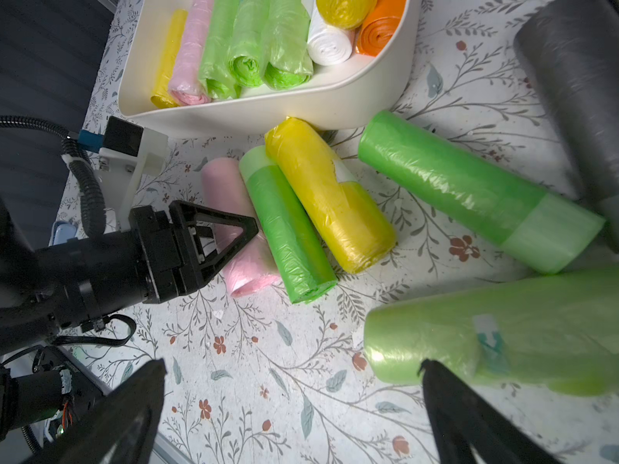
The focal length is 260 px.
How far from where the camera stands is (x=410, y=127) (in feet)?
0.653

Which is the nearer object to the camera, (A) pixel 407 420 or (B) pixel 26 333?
(B) pixel 26 333

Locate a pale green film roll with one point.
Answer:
(498, 337)

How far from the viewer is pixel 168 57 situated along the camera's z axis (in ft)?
1.157

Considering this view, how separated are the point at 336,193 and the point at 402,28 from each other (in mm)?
109

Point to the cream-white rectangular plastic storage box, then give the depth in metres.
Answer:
[277, 108], 0.225 metres

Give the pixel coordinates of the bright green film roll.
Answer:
[289, 237]

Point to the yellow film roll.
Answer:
(329,204)

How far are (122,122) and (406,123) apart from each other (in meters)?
0.223

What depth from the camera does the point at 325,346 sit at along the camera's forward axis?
23.5cm

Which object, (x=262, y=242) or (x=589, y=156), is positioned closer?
(x=589, y=156)

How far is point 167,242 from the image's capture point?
184mm

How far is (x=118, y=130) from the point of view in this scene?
0.195 m

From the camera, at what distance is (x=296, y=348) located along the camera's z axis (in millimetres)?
247

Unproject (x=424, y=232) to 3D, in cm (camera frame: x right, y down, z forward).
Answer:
(9.2, 0.0, 21.7)

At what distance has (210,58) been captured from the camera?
0.983ft

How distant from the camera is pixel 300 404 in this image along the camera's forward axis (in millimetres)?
235

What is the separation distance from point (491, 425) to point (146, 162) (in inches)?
9.80

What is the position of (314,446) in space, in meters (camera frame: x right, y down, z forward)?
(0.003, 0.169, 0.224)

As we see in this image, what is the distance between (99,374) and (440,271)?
473 mm
